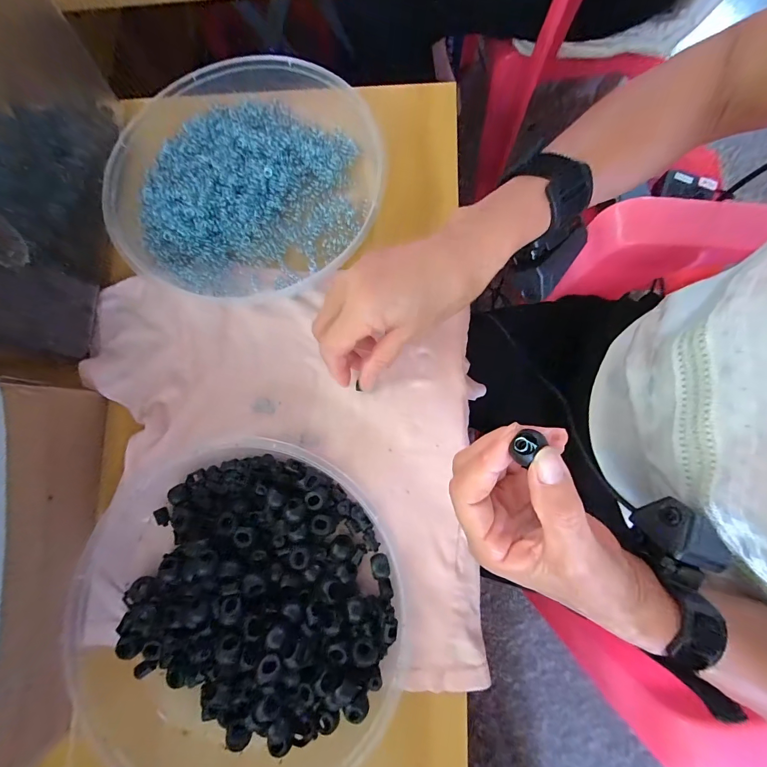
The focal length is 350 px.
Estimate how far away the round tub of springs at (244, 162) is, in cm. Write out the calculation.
Endpoints: (102, 182), (386, 182)
Physical size ≈ 25.5 cm
Apparent size = 386 − 102 = 284 px
Distance = focal length × physical size ÷ apparent size = 350 × 25.5 ÷ 284 = 31.4 cm
